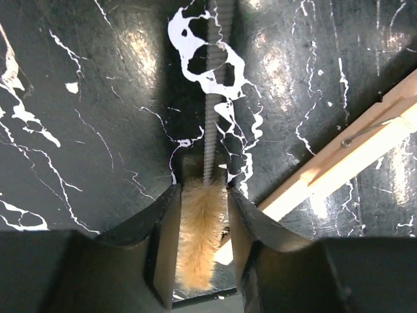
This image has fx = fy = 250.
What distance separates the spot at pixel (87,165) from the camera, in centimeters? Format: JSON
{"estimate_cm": 14.0}

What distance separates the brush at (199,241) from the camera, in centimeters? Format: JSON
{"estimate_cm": 15.3}

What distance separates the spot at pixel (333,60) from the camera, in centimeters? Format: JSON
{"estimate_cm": 10.9}

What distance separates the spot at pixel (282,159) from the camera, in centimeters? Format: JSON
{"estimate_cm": 13.9}

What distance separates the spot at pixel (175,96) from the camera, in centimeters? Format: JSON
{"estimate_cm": 11.8}

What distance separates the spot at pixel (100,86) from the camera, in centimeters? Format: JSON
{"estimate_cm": 11.5}

